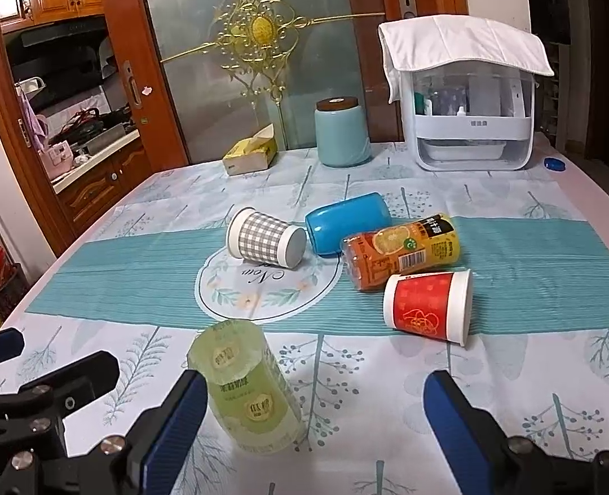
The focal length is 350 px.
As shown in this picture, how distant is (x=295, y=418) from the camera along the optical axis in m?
0.245

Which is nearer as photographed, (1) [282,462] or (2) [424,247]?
(1) [282,462]

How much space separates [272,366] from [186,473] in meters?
0.139

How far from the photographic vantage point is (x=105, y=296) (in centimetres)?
47.7

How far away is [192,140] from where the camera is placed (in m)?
0.933

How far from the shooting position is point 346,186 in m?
0.623

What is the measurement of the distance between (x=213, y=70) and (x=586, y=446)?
1.015m

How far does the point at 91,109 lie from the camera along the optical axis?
1.599 m

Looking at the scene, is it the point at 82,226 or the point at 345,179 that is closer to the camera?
the point at 345,179

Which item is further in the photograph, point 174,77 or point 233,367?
point 174,77

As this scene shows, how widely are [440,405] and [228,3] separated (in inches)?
37.17

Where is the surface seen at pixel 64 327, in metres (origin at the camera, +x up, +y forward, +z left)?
(-0.113, 0.433, 0.377)

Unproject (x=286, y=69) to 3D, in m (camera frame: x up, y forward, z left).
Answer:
(0.451, 0.786, 0.048)

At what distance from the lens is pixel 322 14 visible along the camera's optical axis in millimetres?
694

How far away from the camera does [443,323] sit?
0.275 m

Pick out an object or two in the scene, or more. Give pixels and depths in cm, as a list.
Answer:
- blue cup [348, 222]: 42.5 cm
- orange bottle [402, 248]: 35.7 cm
- red cup [427, 308]: 28.2 cm
- pale green cup [250, 392]: 19.8 cm
- grey checked cup [265, 237]: 42.1 cm

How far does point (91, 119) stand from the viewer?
160.0 cm

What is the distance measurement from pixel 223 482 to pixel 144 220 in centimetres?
59.1
